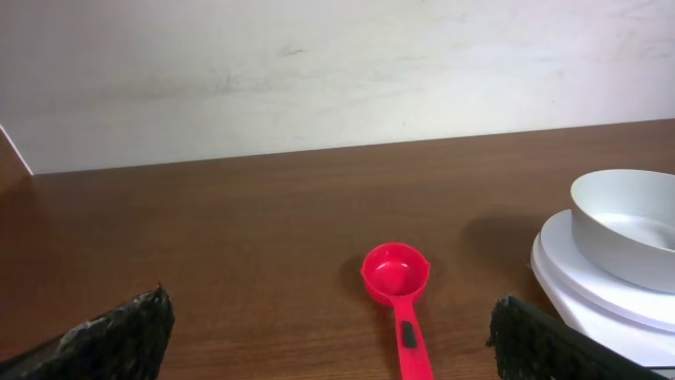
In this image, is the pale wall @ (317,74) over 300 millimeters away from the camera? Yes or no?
yes
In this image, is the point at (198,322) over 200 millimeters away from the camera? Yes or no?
yes
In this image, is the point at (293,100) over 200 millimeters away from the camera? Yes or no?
yes
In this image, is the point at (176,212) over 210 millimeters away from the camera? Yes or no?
yes
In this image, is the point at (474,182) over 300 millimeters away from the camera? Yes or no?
yes
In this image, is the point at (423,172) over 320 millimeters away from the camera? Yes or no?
yes
